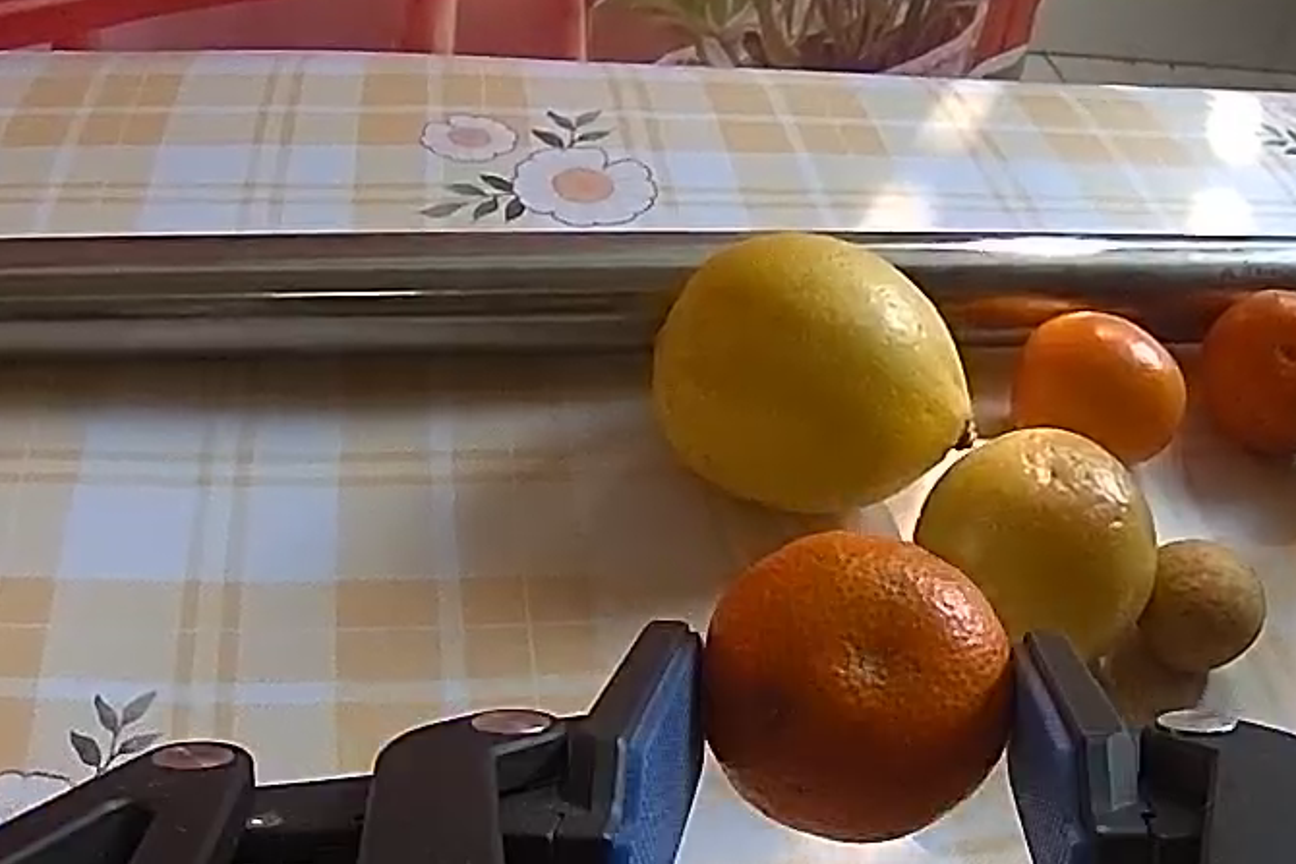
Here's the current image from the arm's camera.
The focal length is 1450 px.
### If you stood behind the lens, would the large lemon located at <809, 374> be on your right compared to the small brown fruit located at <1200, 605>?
no

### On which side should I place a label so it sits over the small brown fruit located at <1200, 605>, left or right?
right

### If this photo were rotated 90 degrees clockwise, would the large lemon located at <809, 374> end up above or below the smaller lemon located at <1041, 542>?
above

